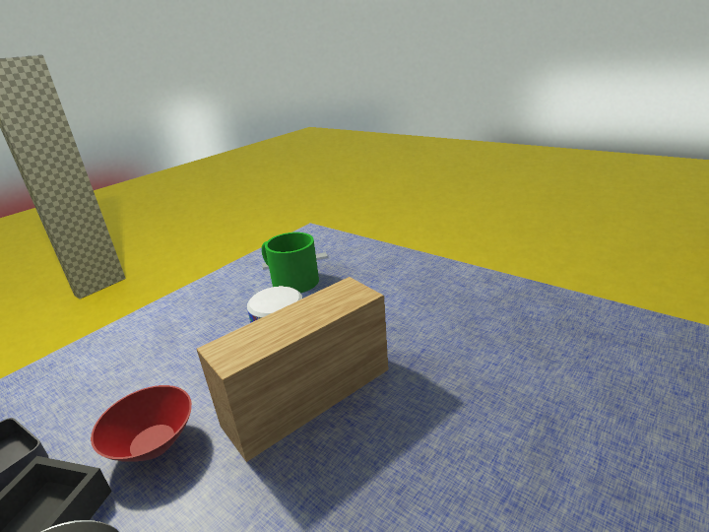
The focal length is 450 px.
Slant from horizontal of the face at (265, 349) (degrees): 0
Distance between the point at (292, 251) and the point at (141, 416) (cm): 34.7
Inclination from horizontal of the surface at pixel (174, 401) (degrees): 55
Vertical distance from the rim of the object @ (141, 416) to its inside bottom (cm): 3.7
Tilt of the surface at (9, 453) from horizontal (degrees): 0
